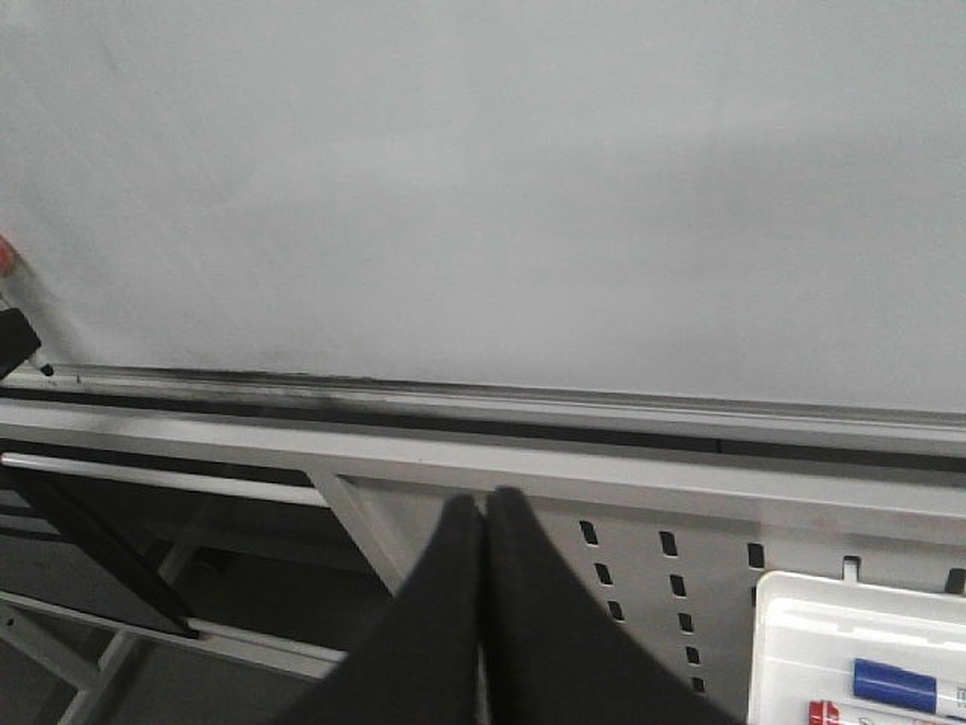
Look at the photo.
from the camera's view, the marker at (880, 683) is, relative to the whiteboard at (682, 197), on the right.
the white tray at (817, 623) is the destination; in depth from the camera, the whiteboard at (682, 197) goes farther
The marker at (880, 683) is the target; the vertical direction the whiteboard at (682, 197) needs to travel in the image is down.
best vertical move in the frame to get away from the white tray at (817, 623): up
